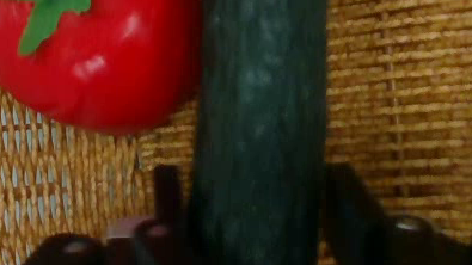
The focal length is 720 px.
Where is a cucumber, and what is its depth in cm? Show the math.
Pixel: (265, 62)
Edges: (203, 72), (325, 76)
Apparent span = sqrt((325 - 203)^2 + (76 - 72)^2) = 122 px
Actual span ≈ 2.9 cm
Distance from the camera = focal length * actual span / apparent span = 720 * 2.9 / 122 = 17.1 cm
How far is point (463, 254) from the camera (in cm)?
14.3
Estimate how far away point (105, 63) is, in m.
0.203
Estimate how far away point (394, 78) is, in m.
0.214
